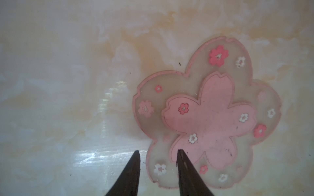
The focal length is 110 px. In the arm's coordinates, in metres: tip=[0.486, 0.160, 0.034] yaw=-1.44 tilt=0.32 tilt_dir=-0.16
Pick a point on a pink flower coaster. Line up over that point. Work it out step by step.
Pink flower coaster: pixel (209, 115)
Where the gripper would land: (155, 143)
Gap right in the picture ≈ 0.055 m
Gap up in the picture ≈ 0.026 m
Picture right, in the arm's axes = (cos(yaw), sin(yaw)) = (cos(-1.44), sin(-1.44)) = (0.130, -0.991)
Picture up, in the arm's axes = (-sin(yaw), cos(yaw)) = (0.991, 0.130)
Move = gap right · picture right + gap up · picture up = 0.055 · (0.130, -0.991) + 0.026 · (0.991, 0.130) = (0.033, -0.051) m
Target = tip + move = (0.486, 0.160) + (0.033, -0.051) = (0.519, 0.109) m
Length of the move = √(0.033² + (-0.051)²) = 0.061 m
Lined up before the move (within 0.02 m)? 0.061 ≥ 0.02, so no
